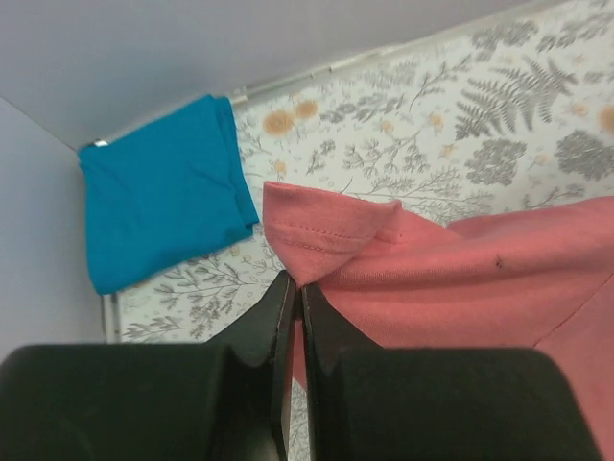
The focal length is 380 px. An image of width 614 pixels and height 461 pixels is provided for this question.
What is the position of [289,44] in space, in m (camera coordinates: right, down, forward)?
(-0.013, -0.241, 0.477)

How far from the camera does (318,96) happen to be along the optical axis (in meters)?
0.495

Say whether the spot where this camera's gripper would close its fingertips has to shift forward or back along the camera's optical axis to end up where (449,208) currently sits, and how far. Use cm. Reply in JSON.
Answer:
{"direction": "forward", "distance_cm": 25.8}

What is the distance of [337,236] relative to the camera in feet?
0.416

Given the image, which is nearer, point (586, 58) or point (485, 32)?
point (586, 58)

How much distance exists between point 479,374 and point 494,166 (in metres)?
0.441

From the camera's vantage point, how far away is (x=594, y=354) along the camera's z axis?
0.230 meters

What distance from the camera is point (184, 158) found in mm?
466

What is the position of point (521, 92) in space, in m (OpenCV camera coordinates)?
(0.263, -0.167, 0.441)

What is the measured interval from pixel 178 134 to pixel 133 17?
134mm

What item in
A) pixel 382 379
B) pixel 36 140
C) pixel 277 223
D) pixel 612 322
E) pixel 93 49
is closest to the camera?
pixel 382 379

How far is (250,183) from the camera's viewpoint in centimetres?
46.6

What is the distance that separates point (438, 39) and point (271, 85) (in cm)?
23.0

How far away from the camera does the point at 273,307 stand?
0.103 metres

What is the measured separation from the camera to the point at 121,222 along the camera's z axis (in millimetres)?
450

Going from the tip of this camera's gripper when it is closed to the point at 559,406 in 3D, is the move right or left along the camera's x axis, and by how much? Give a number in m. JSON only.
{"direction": "right", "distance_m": 0.023}

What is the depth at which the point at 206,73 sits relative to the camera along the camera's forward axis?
485mm

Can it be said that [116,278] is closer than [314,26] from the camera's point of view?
Yes

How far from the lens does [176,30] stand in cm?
42.1

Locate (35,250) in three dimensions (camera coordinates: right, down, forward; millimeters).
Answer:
(-283, 17, 398)

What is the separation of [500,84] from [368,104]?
15.8 centimetres

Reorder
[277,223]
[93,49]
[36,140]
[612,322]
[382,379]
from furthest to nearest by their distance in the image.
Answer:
[36,140]
[93,49]
[612,322]
[277,223]
[382,379]

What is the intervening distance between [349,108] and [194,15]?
20.8 cm

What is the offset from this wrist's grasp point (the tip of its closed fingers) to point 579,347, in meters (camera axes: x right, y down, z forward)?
(0.175, 0.052, 0.080)

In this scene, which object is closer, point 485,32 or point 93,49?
point 93,49

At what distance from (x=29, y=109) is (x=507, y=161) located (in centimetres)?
57.0

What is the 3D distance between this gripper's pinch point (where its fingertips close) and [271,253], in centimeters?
28.0
